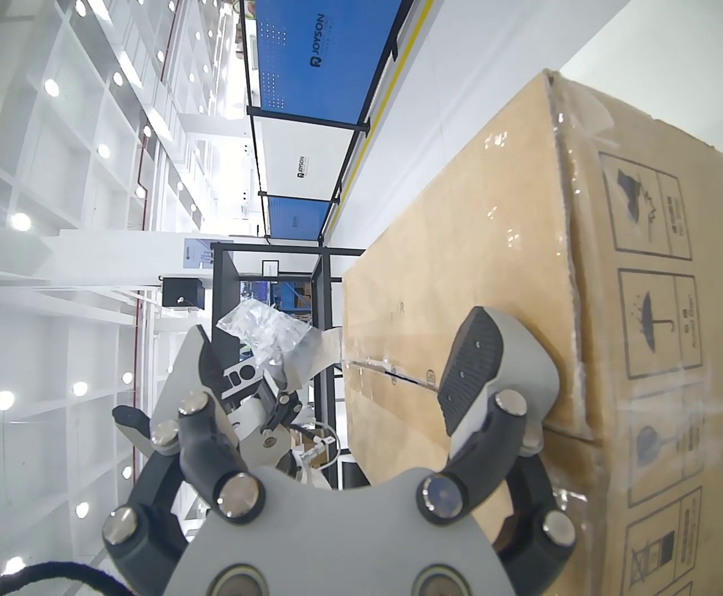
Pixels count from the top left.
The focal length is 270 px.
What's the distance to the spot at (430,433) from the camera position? The depth is 155 mm.
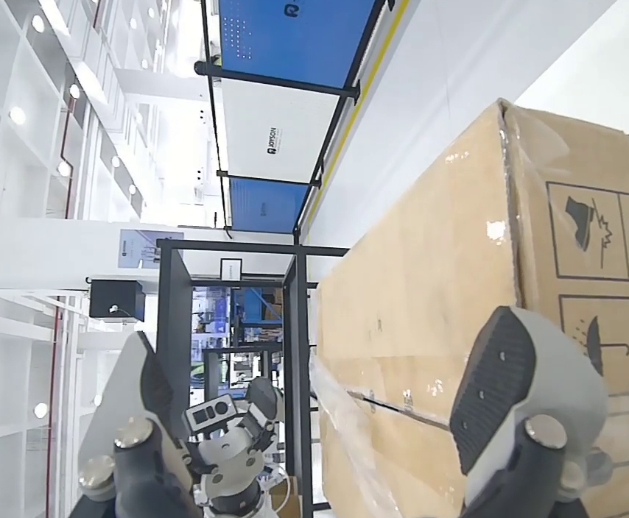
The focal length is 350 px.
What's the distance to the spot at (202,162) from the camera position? The depth is 5543 mm.
